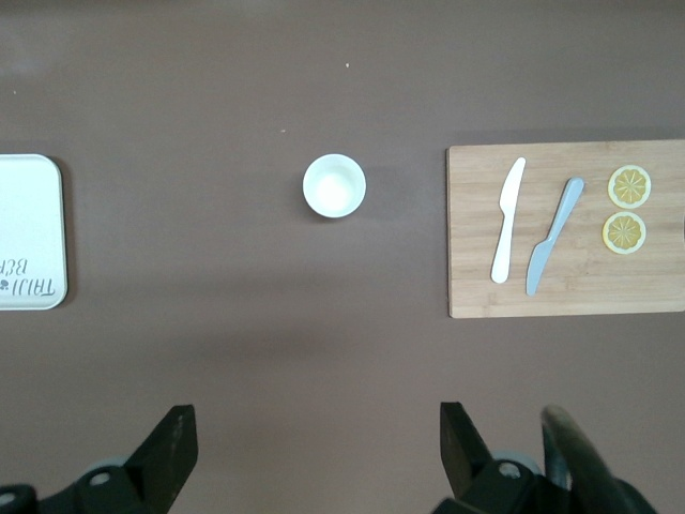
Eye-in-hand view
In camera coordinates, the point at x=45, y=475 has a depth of 61.4 centimetres.
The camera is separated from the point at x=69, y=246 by 59.3 centimetres.
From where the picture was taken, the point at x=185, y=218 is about 58.9 centimetres away.
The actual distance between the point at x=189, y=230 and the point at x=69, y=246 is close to 17.9 centimetres.
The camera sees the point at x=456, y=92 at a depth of 57.5 centimetres.
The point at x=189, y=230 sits 59.0 centimetres from the camera.
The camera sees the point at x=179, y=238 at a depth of 59.1 centimetres.
